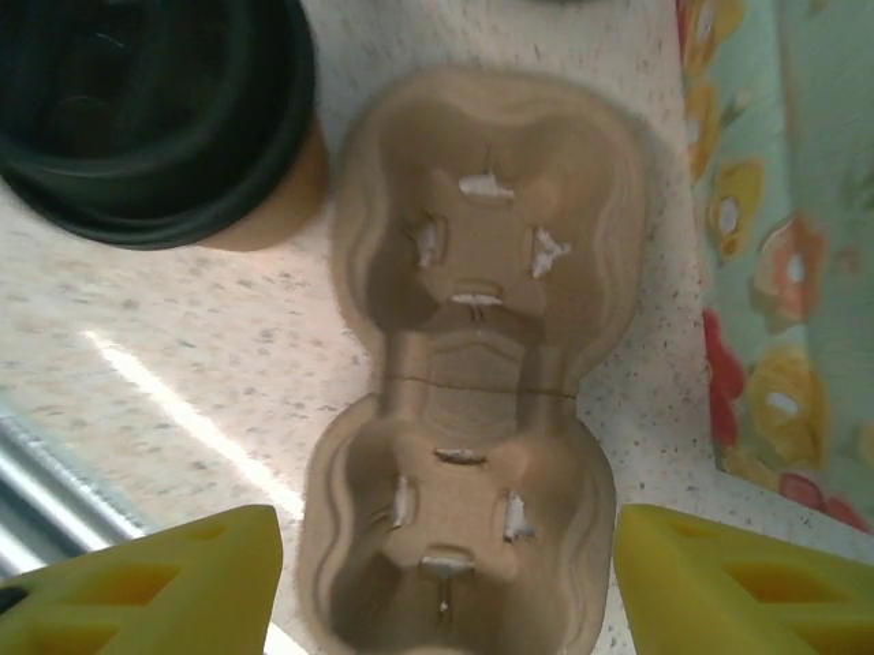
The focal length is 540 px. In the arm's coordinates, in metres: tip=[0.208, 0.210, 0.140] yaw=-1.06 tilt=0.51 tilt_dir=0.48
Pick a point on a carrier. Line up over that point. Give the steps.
Carrier: at (464, 396)
Where the gripper would land: (441, 447)
Error right in the image ≈ 0.008 m
Error up in the image ≈ 0.018 m
Image right, in the arm's axes = (cos(yaw), sin(yaw)) = (cos(-1.06), sin(-1.06)) = (0.489, -0.872)
Image up, in the arm's axes = (-sin(yaw), cos(yaw)) = (0.872, 0.489)
Move = error right × image right + error up × image up = 0.008 × (0.489, -0.872) + 0.018 × (0.872, 0.489) = (0.020, 0.002) m
New position = tip + move = (0.208, 0.210) + (0.020, 0.002) = (0.228, 0.212) m
Length of the move = √(0.020² + 0.002²) = 0.02010 m
Lined up before moving (within 0.02 m)? 0.02010 ≥ 0.02, so no
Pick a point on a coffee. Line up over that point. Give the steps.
Coffee: at (150, 111)
Where the gripper would land: (441, 447)
Error right in the image ≈ -0.067 m
Error up in the image ≈ 0.088 m
Image right, in the arm's axes = (cos(yaw), sin(yaw)) = (cos(-1.06), sin(-1.06)) = (0.489, -0.872)
Image up, in the arm's axes = (-sin(yaw), cos(yaw)) = (0.872, 0.489)
Move = error right × image right + error up × image up = -0.067 × (0.489, -0.872) + 0.088 × (0.872, 0.489) = (0.044, 0.101) m
New position = tip + move = (0.208, 0.210) + (0.044, 0.101) = (0.252, 0.311) m
Length of the move = √(0.044² + 0.101²) = 0.110 m
Lined up before moving (within 0.02 m)? 0.110 ≥ 0.02, so no
